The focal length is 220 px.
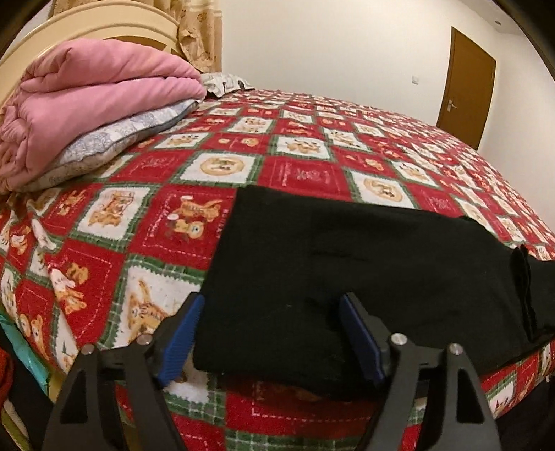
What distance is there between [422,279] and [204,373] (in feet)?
0.502

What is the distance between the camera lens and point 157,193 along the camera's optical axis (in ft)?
0.635

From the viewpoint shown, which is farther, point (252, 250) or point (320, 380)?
point (252, 250)

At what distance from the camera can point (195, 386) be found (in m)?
0.084

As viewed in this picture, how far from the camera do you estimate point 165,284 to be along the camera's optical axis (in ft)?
0.411

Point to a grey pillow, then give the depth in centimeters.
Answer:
(117, 142), 23.9 centimeters

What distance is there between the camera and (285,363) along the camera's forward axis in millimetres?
84

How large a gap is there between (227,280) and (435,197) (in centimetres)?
29.8

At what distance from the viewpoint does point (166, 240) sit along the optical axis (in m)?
0.152

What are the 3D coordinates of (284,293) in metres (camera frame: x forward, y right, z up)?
(0.111, 0.004, -0.036)

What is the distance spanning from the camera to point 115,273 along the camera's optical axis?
0.126 m

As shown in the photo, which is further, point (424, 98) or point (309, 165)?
point (424, 98)

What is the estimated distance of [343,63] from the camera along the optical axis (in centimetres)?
170.2

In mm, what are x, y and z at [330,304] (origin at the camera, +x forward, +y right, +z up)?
(110, 29, -43)

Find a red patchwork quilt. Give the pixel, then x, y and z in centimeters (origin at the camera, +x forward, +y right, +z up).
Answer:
(298, 174), at (24.3, 2.4, 5.9)

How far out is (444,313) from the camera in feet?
0.363

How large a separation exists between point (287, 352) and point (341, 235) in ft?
0.288

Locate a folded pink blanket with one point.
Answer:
(92,99)

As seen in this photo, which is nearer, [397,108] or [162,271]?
[162,271]

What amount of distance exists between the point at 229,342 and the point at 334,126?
20.51 inches
